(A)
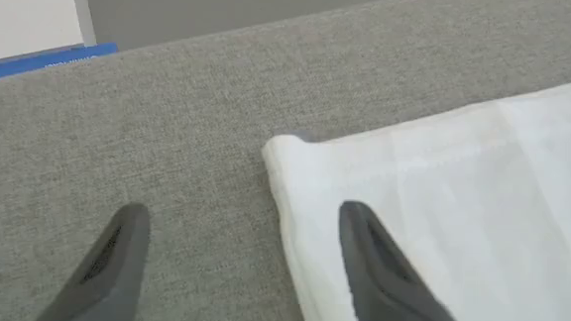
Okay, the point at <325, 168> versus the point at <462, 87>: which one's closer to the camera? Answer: point at <325, 168>
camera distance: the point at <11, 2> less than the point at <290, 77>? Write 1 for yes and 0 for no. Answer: 0
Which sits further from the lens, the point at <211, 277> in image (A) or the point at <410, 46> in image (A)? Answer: point at <410, 46> in image (A)
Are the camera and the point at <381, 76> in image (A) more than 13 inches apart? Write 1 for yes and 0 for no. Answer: 0
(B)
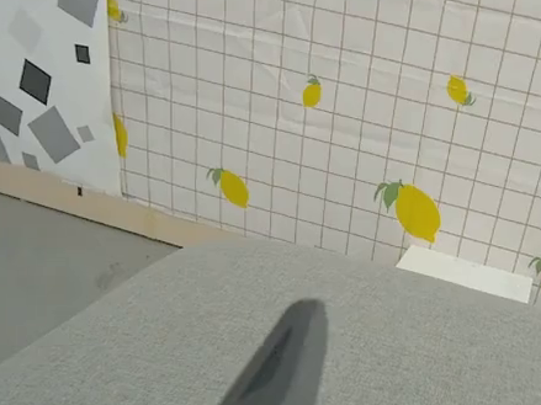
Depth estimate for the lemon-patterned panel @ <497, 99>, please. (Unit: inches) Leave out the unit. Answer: 35.1
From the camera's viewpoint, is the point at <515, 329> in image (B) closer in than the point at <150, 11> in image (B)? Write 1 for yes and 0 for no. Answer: 1
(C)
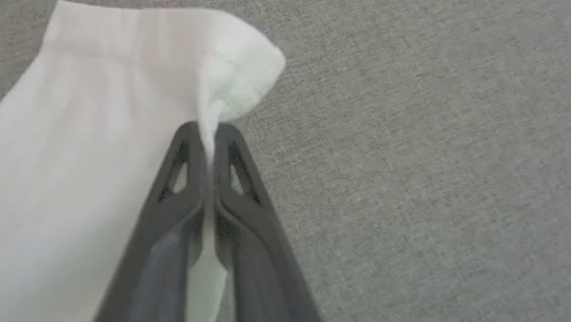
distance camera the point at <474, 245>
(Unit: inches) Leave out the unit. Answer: 6.4
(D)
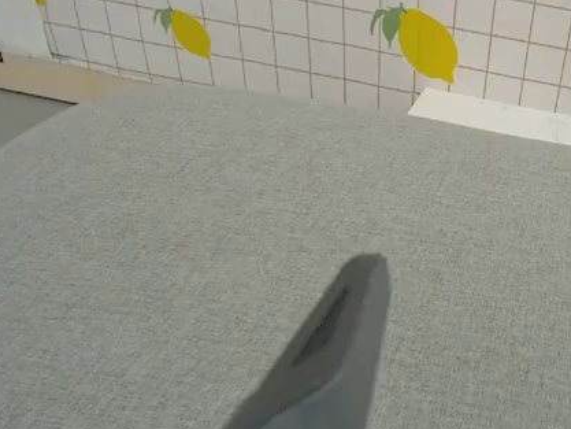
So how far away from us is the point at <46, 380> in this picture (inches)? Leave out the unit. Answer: 10.1
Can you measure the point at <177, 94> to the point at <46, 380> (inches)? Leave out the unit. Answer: 9.1
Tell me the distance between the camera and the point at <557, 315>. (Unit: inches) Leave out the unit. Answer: 10.0
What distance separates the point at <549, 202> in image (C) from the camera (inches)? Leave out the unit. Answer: 6.9
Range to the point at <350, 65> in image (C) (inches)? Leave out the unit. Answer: 6.5
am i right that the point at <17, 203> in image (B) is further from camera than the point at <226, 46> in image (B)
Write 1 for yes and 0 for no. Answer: 1
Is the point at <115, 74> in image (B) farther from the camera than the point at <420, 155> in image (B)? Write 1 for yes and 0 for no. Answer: 1
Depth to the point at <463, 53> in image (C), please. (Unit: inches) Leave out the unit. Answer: 7.1
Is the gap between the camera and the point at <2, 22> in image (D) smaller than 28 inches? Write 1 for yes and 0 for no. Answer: 0
